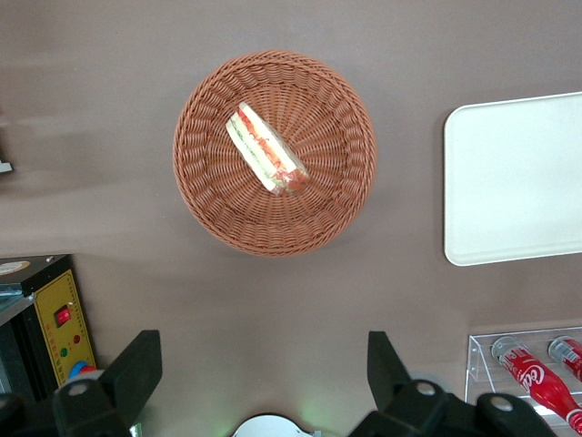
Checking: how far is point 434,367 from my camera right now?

67.2 cm

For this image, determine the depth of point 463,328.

65.1 cm

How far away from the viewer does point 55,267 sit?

56.0 cm

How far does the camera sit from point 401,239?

60.3 cm

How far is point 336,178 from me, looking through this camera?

56.0 cm

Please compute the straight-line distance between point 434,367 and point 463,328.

9.6 cm

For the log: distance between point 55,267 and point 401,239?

56.9 cm

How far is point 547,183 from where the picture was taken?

57.8 cm

